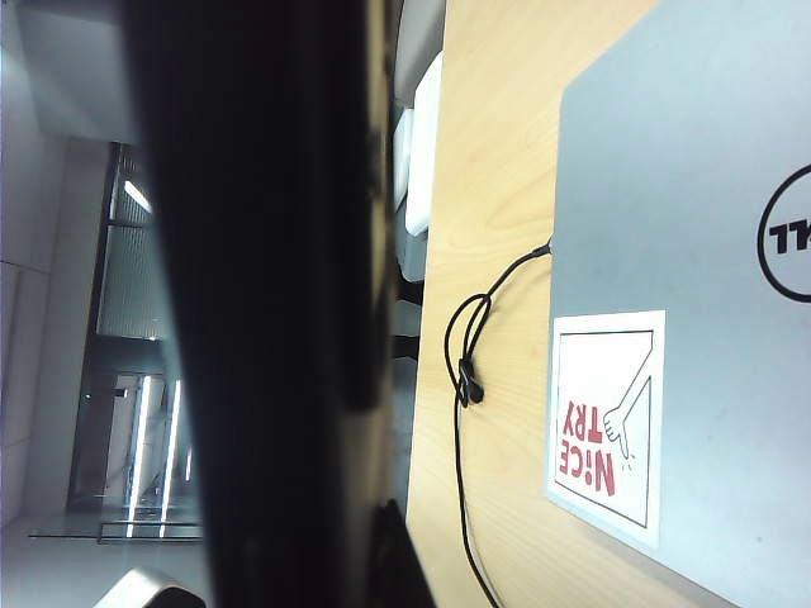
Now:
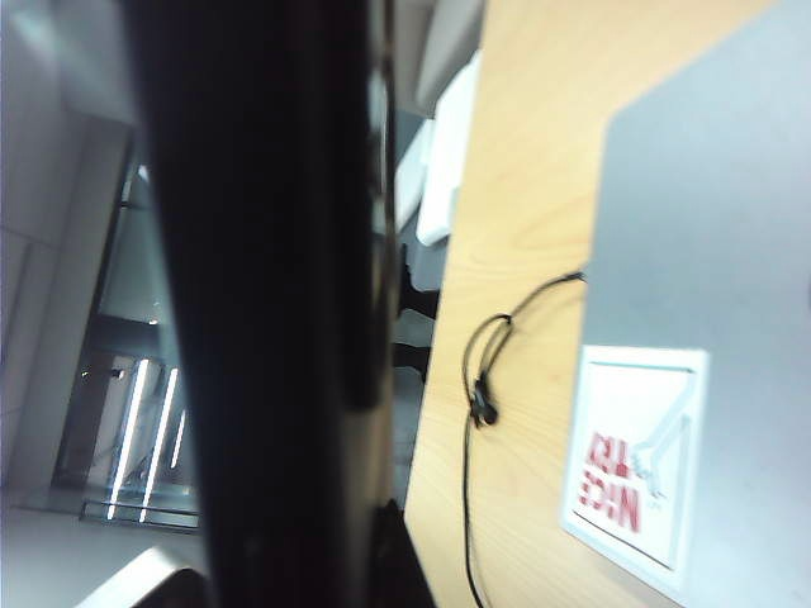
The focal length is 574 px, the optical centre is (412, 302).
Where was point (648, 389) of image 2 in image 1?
[612, 353]
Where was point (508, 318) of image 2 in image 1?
[486, 298]
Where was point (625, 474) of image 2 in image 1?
[598, 439]
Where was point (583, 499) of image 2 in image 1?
[563, 468]
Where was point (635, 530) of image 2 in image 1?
[610, 492]
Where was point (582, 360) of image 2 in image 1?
[554, 332]
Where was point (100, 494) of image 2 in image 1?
[117, 514]
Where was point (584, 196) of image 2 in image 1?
[547, 170]
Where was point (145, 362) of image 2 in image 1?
[148, 379]
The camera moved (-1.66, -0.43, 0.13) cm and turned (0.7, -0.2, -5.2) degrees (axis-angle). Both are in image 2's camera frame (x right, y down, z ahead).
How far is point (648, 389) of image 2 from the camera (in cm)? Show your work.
In image 1: (612, 353)
Lens distortion: small
With the camera's turn undone = (612, 353) rotated by (-0.7, 0.2, 5.2) degrees = (609, 378)
Parallax in x = 609 − 648 = -39 px
Pixels from centre = 609 − 412 = 197 px
Depth = (focal length × move right − pixels from centre × move ahead) ÷ parallax = (574 × (-1.66) − 197 × 0.13) ÷ (-39) = (-952.84 − 25.61) ÷ (-39) = -978.45 ÷ (-39) = 25.1 cm
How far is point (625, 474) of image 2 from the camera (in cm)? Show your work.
In image 1: (598, 439)
Lens distortion: small
With the camera's turn undone = (598, 439) rotated by (-0.7, 0.2, 5.2) degrees = (587, 463)
Parallax in x = 587 − 625 = -38 px
Pixels from centre = 587 − 412 = 175 px
Depth = (focal length × move right − pixels from centre × move ahead) ÷ parallax = (574 × (-1.66) − 175 × 0.13) ÷ (-38) = (-952.84 − 22.75) ÷ (-38) = -975.59 ÷ (-38) = 25.7 cm
